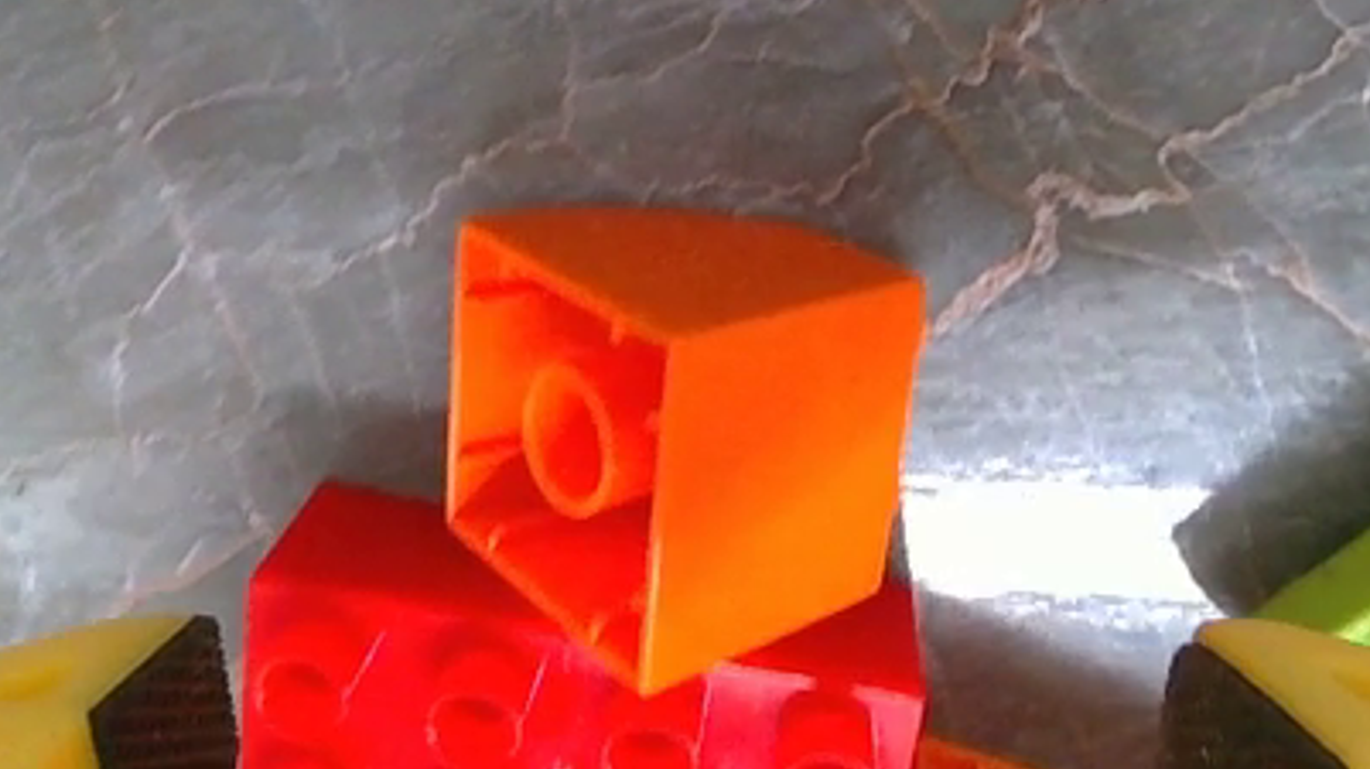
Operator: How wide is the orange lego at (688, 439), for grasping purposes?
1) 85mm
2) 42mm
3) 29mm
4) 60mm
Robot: 2
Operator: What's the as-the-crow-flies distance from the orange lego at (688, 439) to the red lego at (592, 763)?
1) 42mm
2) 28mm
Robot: 1
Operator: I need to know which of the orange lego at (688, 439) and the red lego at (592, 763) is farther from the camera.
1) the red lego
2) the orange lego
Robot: 1
